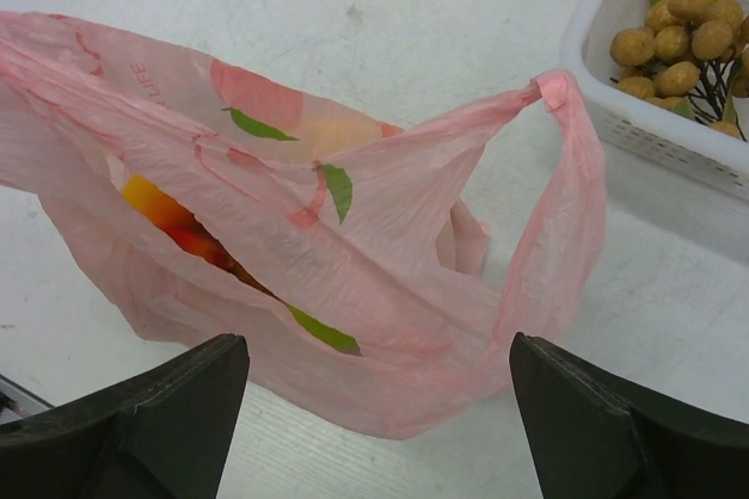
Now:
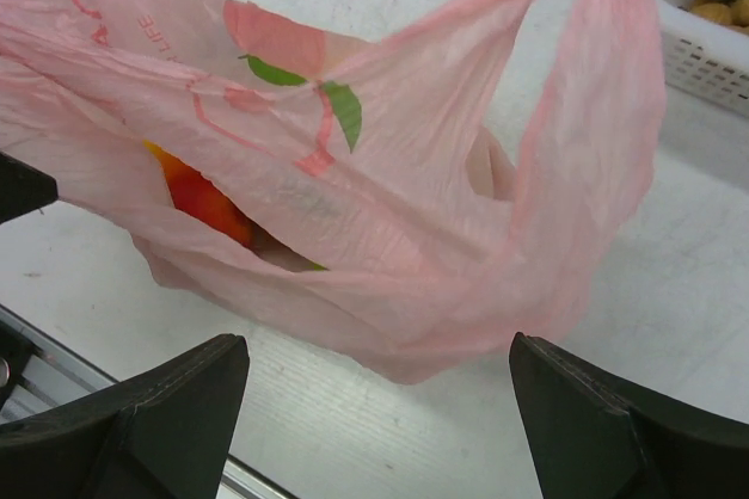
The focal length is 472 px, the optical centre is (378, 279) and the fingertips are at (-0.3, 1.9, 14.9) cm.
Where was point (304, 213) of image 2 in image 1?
[293, 260]
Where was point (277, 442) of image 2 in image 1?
[256, 485]
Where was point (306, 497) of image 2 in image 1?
out of view
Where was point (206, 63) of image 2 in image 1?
[192, 111]
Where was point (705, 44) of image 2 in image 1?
[631, 117]
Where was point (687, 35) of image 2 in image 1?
[616, 107]
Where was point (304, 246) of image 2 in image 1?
[288, 290]
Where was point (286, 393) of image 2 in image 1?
[265, 436]
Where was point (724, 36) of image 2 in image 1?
[647, 110]
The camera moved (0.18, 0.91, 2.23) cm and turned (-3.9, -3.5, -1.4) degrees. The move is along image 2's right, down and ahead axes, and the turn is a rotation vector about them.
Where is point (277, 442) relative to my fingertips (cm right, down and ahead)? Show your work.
Match in image 1: (256, 485)
Lens distortion: small
With the camera's turn undone = (256, 485) rotated by (3.9, 3.5, 1.4) degrees = (285, 443)
Parallax in x = 285 − 277 = 8 px, too small to triangulate
Depth by eye ≈ 36.6 cm
Right of the camera ≈ -7.9 cm
Down from the camera ≈ 12.8 cm
Offset = (right, down, depth) − fingertips = (-7.9, 12.8, 36.6) − (-0.3, 1.9, 14.9) = (-7.6, 10.9, 21.7) cm
Between the fingers? no
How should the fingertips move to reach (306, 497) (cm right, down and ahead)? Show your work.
Match in image 1: out of view, so can't triangulate
Depth by eye ≈ 35.7 cm
Right of the camera ≈ -5.5 cm
Down from the camera ≈ 16.7 cm
Offset = (right, down, depth) − fingertips = (-5.5, 16.7, 35.7) − (-0.3, 1.9, 14.9) = (-5.2, 14.8, 20.8) cm
Between the fingers? no
